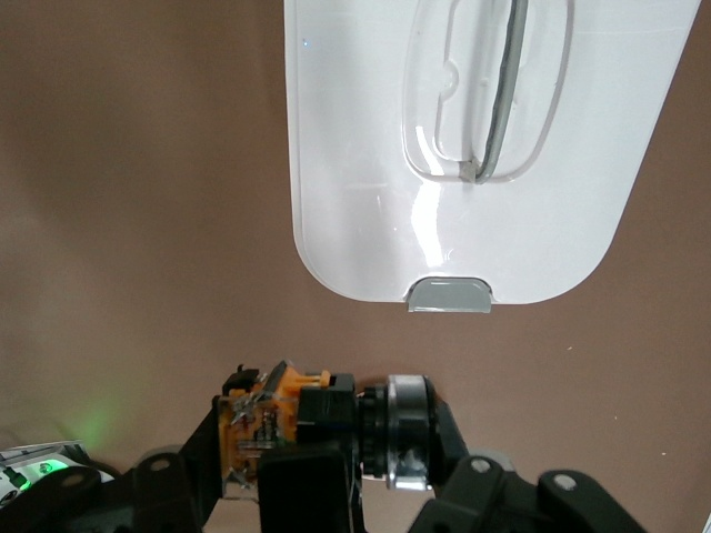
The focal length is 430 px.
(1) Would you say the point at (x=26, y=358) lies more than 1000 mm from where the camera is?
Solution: No.
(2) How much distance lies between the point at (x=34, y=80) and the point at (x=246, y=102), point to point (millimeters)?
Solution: It comes to 190 mm.
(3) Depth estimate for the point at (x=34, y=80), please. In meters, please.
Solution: It's 0.389 m away.
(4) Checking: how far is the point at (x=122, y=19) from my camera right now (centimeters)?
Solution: It's roughly 36.8 cm from the lens.
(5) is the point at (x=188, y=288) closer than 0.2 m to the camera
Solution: No.
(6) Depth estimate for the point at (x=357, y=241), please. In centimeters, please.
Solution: Roughly 31.2 cm.
